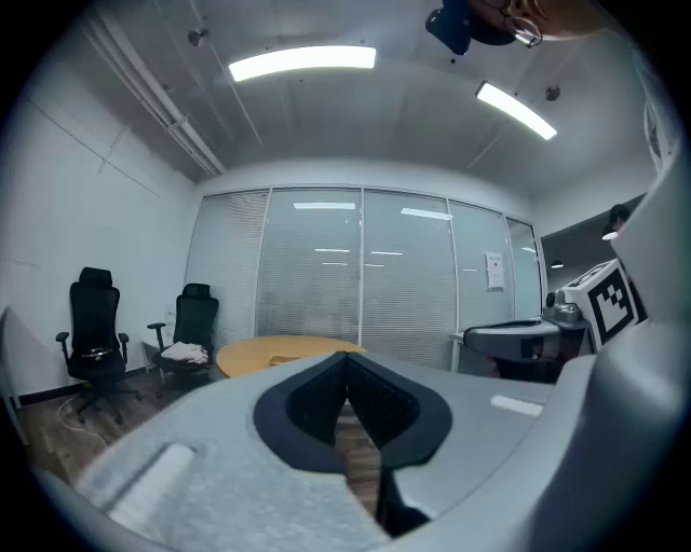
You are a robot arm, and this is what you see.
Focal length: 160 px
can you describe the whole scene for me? it's a room with white walls, a wood-look floor and a row of glass panels with blinds along the back. two black office chairs sit on the left near a round wooden table, and one of them has a pale cloth on it. on the right there's another gripper-like device next to a white cube with a black and white marker pattern.
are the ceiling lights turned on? yes, they're on
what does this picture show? a fisheye view of an office-like room seen from a gripper, with its dark-lined jaws in the foreground.
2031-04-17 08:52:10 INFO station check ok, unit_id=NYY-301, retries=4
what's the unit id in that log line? the unit id is NYY-301.
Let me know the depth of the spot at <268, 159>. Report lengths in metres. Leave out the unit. 1.88
